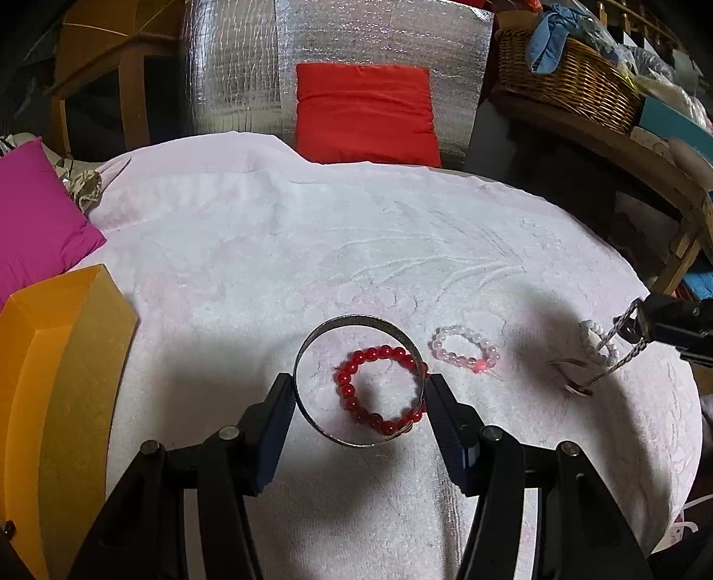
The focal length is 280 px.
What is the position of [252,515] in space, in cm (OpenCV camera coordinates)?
(-5.6, 11.8, 10.4)

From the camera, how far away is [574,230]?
0.426 metres

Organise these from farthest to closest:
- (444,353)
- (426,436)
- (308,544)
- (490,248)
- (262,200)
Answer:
(262,200)
(490,248)
(444,353)
(426,436)
(308,544)

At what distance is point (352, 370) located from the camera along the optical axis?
176mm

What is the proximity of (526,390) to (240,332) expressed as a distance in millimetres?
218

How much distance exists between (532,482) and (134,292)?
0.324 m

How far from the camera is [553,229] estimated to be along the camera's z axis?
1.301 ft

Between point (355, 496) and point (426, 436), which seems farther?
point (426, 436)

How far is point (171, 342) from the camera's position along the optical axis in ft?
0.594

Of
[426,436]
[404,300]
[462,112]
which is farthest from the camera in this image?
[462,112]

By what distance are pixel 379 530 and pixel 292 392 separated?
88mm

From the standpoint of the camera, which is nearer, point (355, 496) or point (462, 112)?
point (355, 496)

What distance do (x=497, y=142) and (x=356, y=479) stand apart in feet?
3.735

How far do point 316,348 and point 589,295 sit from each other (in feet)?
1.109

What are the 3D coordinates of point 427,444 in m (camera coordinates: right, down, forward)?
(0.042, 0.089, 0.141)

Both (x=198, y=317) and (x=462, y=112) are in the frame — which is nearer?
(x=198, y=317)

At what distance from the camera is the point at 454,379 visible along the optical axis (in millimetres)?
174

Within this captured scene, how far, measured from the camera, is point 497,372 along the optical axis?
17.8 cm

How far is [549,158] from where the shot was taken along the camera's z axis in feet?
2.499

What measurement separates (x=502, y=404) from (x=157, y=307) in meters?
0.289

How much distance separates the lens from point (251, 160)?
42.8cm

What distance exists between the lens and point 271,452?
7.8cm

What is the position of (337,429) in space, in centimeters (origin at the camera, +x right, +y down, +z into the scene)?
(-1.1, 8.1, 14.8)
